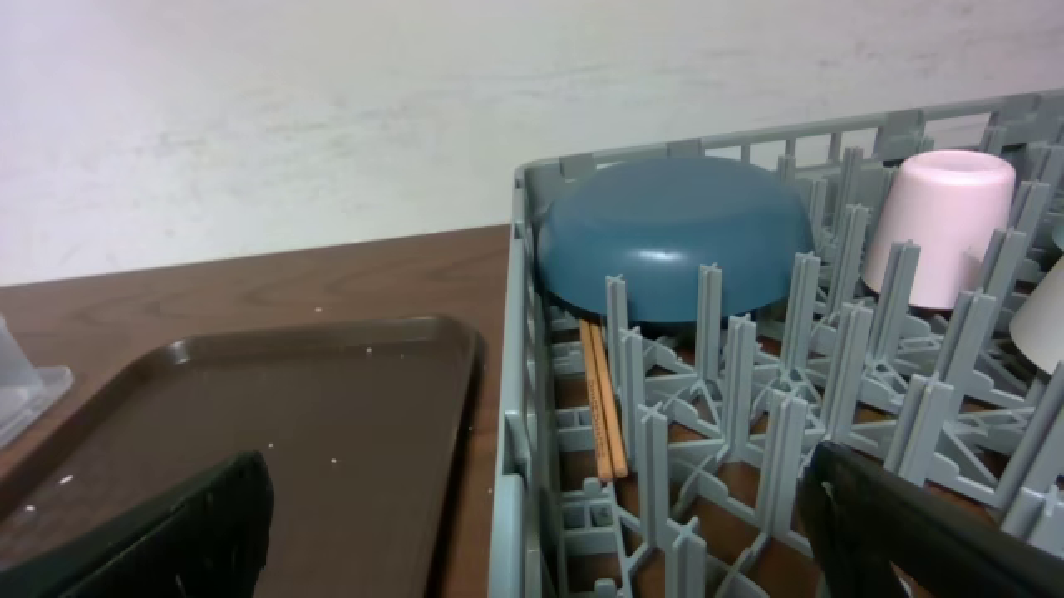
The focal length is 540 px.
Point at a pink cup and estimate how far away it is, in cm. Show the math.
Location: (948, 205)
Edge pixels: (911, 304), (969, 152)
Span in pixels = √((969 − 911)² + (304 − 152)²) = 163 px
Actual span ≈ 9.9 cm
Distance = focal length × actual span / span in pixels = 540 × 9.9 / 163 = 32.8 cm
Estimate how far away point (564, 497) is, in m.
0.27
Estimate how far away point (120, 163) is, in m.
0.59
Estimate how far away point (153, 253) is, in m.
0.65
